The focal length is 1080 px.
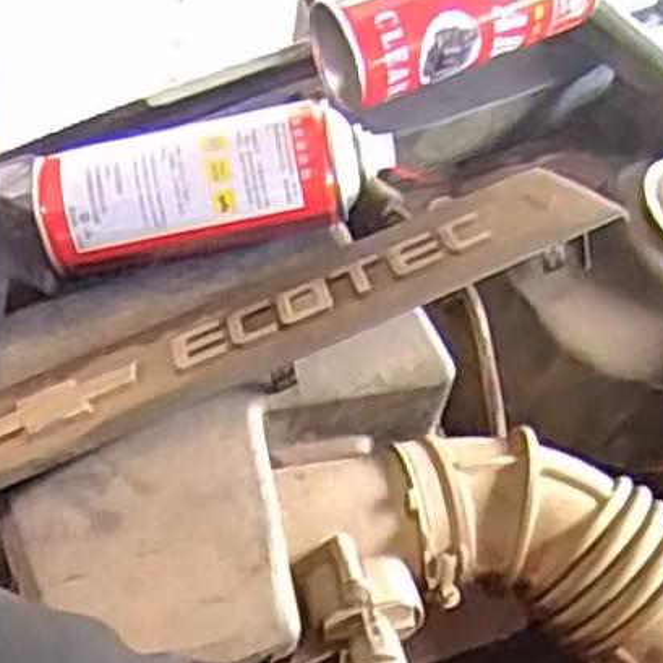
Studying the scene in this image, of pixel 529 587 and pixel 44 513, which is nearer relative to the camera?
pixel 44 513

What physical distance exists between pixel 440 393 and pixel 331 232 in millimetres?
129

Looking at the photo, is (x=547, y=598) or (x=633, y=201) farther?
(x=633, y=201)

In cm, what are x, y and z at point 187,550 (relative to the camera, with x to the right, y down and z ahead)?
(-6.3, 9.6, 46.6)

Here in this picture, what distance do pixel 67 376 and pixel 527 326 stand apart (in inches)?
9.89

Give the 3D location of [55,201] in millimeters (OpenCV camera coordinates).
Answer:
(-144, -68, 561)

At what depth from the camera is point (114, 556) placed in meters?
0.461

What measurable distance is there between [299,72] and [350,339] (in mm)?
230

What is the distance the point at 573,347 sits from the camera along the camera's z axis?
0.596m

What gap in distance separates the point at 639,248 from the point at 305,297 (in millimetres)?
186

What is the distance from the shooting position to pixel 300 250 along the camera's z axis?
23.38 inches

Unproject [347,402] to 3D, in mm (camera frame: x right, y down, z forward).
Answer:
(8, 34, 518)

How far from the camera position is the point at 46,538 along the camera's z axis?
1.505ft

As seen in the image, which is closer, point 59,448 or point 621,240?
point 59,448

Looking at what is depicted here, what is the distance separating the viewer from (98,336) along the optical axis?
546mm

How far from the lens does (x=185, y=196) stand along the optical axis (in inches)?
21.75

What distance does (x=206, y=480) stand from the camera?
1.562 ft

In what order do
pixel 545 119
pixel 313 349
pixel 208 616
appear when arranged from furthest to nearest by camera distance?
pixel 545 119, pixel 313 349, pixel 208 616

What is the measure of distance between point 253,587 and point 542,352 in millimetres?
226

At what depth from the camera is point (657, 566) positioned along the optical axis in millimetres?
501

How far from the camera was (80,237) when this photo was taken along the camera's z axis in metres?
0.551

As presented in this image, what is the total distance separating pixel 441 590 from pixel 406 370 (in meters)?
0.104

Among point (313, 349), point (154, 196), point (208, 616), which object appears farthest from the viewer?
point (154, 196)
